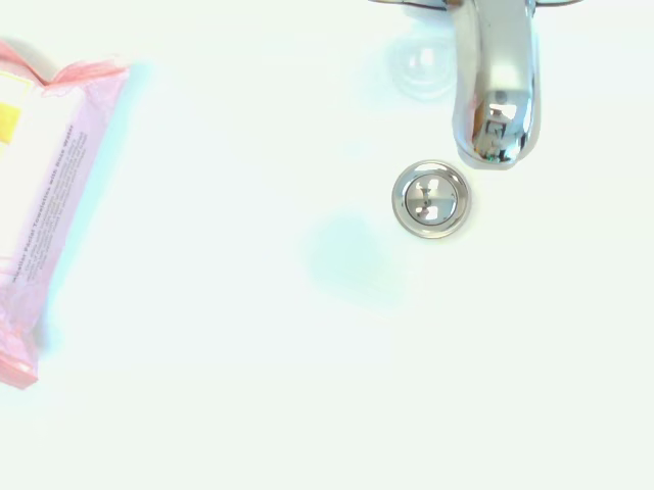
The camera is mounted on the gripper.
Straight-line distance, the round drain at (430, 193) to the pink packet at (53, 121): 11 inches.
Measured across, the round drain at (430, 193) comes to 2 inches.
